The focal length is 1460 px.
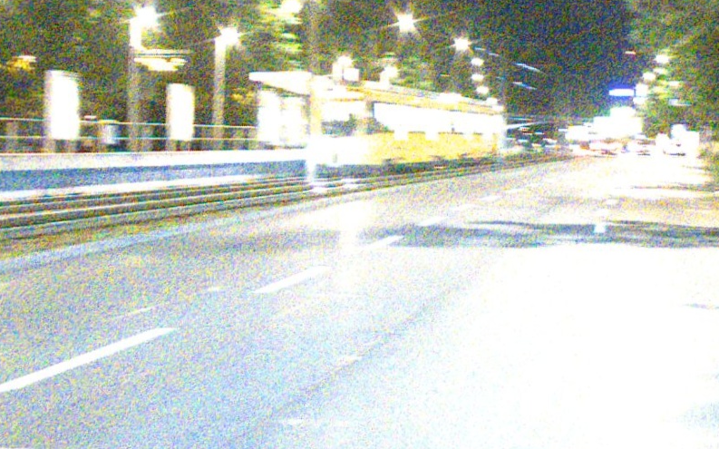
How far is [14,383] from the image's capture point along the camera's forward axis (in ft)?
31.5

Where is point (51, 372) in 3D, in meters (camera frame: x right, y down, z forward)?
(-1.99, 0.91, 9.89)

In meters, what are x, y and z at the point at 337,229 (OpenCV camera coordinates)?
(-0.36, 0.07, 25.05)

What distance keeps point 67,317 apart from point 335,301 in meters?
2.75

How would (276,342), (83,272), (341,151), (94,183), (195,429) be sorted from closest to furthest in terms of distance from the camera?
(195,429) < (276,342) < (83,272) < (94,183) < (341,151)

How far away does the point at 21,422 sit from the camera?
8.27 m

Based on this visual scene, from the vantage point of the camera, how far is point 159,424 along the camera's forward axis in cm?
836

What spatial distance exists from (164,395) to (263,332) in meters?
2.74

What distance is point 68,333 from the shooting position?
1184cm

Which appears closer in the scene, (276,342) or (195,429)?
(195,429)

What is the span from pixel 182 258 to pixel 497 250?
478 cm

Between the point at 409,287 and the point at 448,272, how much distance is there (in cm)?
192

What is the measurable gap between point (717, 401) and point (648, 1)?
46596mm

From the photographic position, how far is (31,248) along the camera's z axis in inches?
785

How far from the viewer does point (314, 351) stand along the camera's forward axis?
1113 centimetres

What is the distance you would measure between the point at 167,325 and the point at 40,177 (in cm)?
2682

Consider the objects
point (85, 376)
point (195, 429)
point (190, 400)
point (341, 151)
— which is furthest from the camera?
point (341, 151)

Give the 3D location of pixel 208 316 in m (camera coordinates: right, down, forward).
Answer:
(-1.30, 0.75, 12.97)

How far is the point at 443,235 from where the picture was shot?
24487mm

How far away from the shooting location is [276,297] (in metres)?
14.7

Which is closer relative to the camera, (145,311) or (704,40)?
(145,311)

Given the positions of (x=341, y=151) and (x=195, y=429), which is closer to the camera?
(x=195, y=429)

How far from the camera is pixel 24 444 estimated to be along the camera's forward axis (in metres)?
7.71
